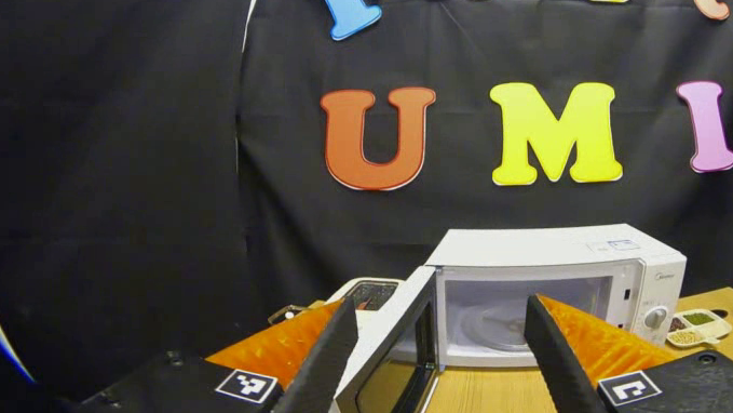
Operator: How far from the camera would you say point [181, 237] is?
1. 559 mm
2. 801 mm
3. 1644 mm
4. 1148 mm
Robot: 2
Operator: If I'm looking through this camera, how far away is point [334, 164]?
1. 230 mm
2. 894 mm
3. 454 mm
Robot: 2
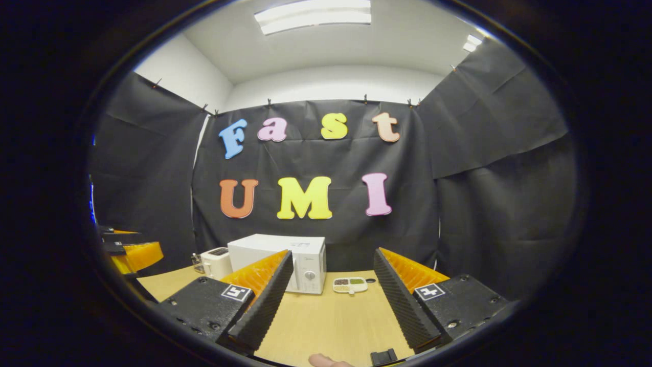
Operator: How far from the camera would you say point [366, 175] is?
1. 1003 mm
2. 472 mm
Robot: 1
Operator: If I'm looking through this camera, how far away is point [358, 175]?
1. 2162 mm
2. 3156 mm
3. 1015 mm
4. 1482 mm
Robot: 3
